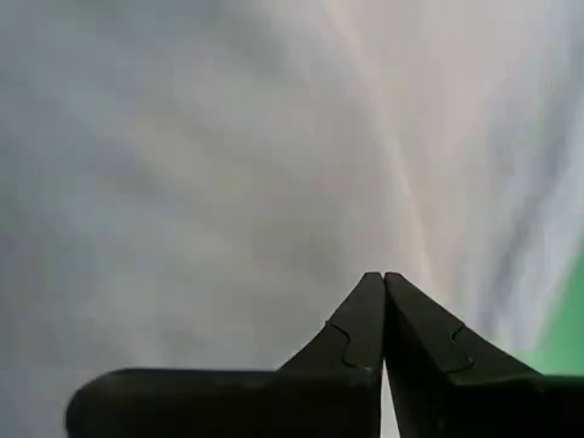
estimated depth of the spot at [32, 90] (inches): 5
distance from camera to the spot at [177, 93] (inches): 5
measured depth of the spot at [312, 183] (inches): 6
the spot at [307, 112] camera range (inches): 6
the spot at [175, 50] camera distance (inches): 5
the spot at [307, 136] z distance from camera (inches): 6
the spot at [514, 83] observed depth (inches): 7
